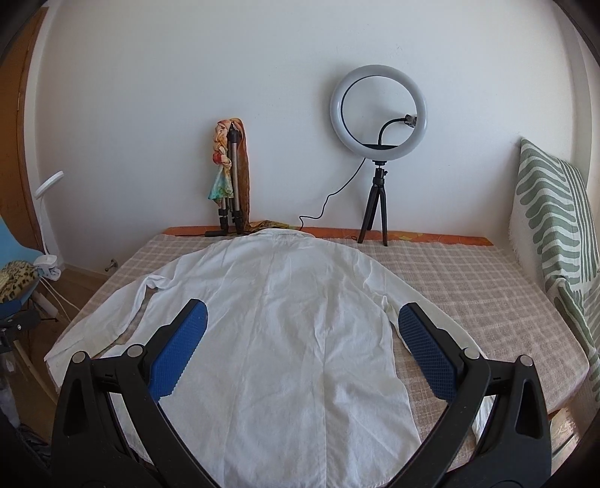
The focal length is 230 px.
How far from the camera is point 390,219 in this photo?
65.0cm

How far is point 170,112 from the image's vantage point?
21.35 inches

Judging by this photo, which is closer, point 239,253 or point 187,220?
point 239,253

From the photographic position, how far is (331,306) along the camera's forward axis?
1.204 feet

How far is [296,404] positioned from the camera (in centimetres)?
21.7

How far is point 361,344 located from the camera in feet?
0.970

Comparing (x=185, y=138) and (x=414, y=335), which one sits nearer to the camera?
(x=414, y=335)

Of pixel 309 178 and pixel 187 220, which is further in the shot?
pixel 187 220

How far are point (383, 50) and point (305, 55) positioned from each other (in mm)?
209

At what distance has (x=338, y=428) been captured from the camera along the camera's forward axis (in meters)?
0.185

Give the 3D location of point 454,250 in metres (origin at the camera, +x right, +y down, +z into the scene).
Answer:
(0.437, 0.038, 0.542)

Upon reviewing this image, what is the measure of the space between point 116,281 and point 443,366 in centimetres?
62.9

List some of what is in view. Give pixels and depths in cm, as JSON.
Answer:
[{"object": "bed", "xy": [469, 285], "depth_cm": 40.5}]

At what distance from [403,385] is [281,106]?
0.634 metres

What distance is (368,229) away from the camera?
656mm

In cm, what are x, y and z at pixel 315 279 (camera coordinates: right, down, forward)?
(3.2, 8.2, 44.0)

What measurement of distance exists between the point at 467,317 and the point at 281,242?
0.449 m

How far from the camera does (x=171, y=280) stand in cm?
41.7
